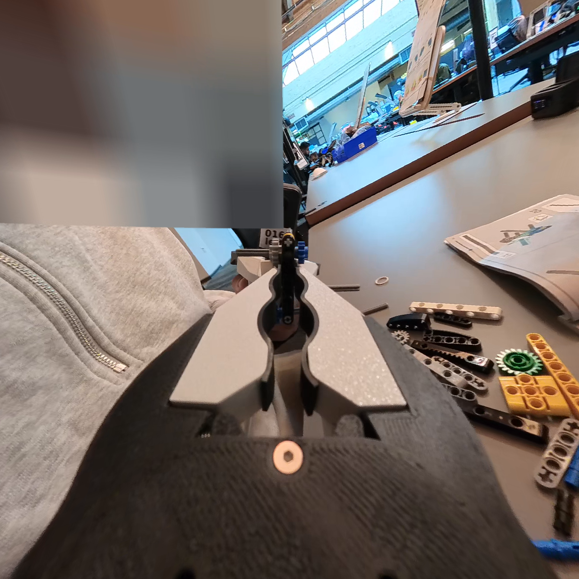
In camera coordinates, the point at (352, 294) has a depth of thirty-three centimetres.
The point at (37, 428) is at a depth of thirteen centimetres.
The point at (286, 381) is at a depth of twenty-seven centimetres.
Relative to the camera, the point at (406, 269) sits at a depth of thirty-two centimetres.
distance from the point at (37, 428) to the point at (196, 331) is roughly twelve centimetres
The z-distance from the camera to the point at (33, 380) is thirteen centimetres.
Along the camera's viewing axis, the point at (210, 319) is nine centimetres out.
